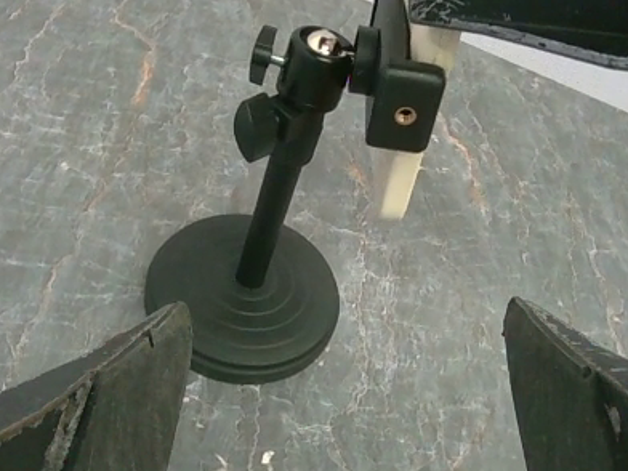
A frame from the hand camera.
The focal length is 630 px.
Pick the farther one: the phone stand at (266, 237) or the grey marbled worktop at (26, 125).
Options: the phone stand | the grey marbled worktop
the grey marbled worktop
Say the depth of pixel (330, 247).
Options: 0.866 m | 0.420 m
0.420 m
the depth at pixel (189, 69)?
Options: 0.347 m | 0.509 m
0.509 m
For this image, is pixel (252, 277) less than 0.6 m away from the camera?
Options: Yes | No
Yes
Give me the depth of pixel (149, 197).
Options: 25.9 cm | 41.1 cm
41.1 cm
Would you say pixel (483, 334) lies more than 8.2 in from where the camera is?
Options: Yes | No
Yes
